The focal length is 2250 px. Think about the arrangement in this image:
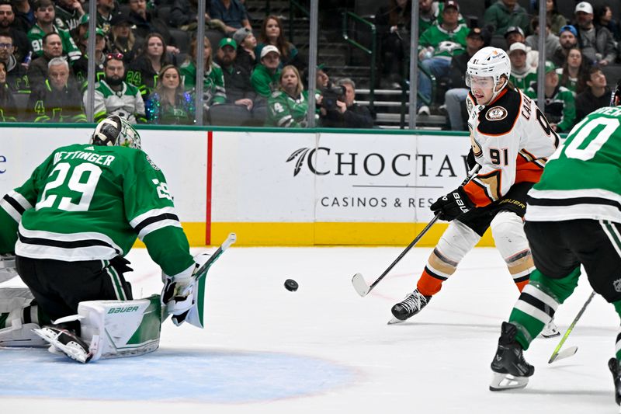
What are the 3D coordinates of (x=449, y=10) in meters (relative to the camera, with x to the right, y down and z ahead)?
(1.08, -1.52, 17.41)

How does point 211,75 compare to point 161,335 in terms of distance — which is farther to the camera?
point 211,75

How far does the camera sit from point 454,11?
57.3 feet

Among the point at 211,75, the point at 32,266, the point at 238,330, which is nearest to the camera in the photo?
the point at 32,266

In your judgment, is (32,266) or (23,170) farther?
(23,170)

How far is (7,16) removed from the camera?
1612cm

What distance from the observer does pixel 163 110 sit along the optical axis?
16562 millimetres

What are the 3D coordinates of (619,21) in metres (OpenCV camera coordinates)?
(2.47, -1.48, 17.92)

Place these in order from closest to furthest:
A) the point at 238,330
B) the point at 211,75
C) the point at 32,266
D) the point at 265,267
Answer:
the point at 32,266
the point at 238,330
the point at 265,267
the point at 211,75

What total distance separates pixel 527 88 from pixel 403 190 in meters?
1.43

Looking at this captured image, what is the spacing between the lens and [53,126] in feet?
53.0

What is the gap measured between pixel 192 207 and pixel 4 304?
8.08m

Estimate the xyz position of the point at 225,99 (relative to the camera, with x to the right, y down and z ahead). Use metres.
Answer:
(-0.64, -0.80, 16.81)

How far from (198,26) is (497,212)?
22.8ft

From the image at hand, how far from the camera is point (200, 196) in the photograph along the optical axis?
1652cm

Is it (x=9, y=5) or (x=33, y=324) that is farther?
(x=9, y=5)

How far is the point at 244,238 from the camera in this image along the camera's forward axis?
654 inches

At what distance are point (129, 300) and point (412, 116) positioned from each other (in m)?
9.55

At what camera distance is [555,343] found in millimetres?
9156

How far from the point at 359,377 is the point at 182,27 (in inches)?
371

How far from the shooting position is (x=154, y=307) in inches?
317

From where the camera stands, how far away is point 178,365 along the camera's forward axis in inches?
305

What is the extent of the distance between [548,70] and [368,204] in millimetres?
1934
